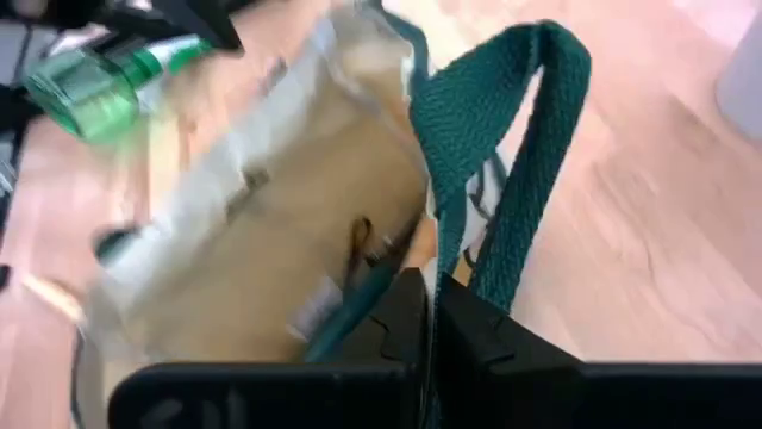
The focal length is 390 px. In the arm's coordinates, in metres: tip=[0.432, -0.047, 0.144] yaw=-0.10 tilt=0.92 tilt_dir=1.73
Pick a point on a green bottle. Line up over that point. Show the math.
Green bottle: pixel (88, 88)
Going straight down, the gripper lands at: (479, 364)
Offset right in the picture ≈ -0.334 m
Offset up in the picture ≈ 0.257 m
Picture right, in the arm's axes = (cos(yaw), sin(yaw)) = (cos(-0.10), sin(-0.10)) = (0.995, -0.100)
Picture up, in the arm's axes = (-sin(yaw), cos(yaw)) = (0.100, 0.995)
Move = offset right × picture right + offset up × picture up = -0.334 × (0.995, -0.100) + 0.257 × (0.100, 0.995) = (-0.307, 0.289) m
New position = tip + move = (0.432, -0.047) + (-0.307, 0.289) = (0.125, 0.242) m
Distance to move = √((-0.307)² + 0.289²) = 0.422 m
Lined up before the move (within 0.02 m)? 0.422 ≥ 0.02, so no
